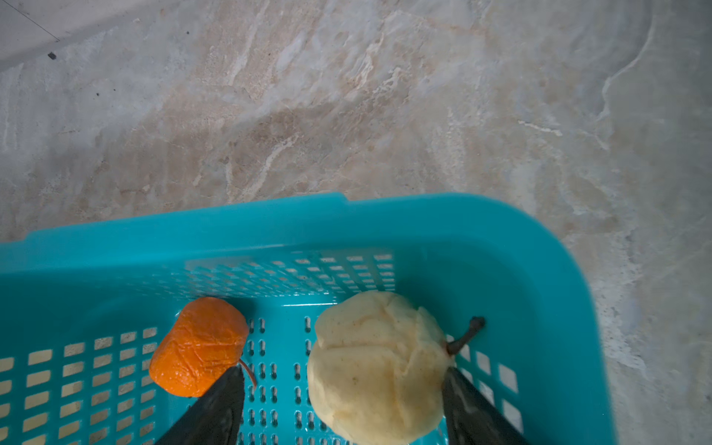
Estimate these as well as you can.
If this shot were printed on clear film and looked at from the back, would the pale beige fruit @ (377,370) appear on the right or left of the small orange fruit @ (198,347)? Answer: left
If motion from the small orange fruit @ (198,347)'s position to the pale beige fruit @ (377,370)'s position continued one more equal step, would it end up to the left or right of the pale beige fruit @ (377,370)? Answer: right
